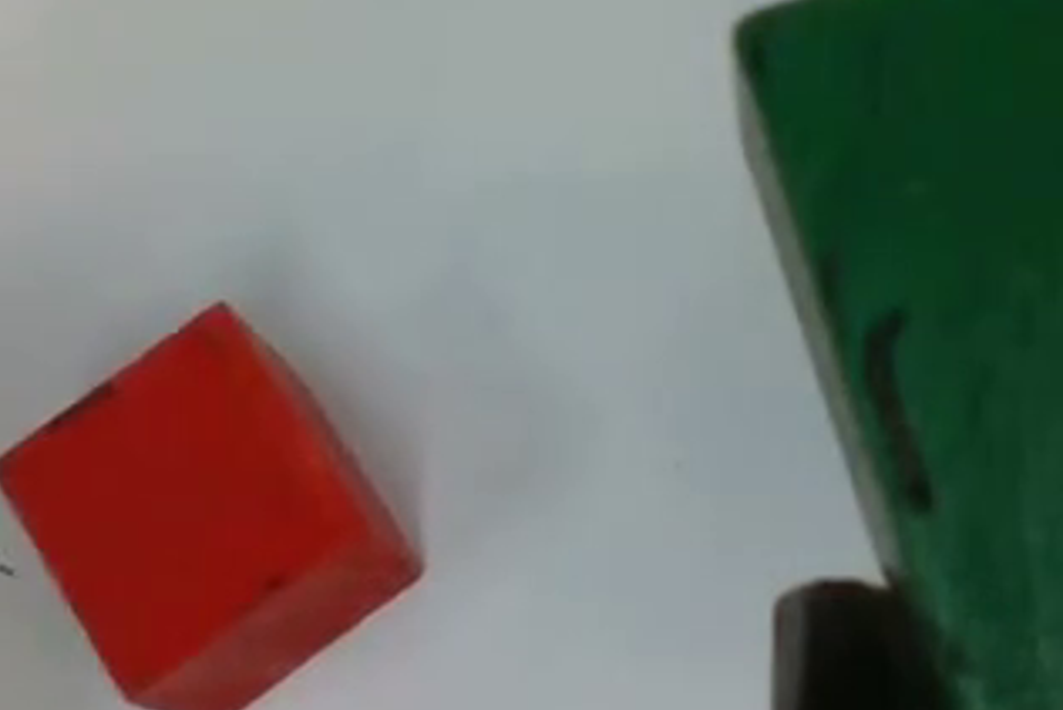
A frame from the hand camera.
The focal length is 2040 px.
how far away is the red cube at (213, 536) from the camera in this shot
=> about 34.5 cm
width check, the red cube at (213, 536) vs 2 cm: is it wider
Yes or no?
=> yes
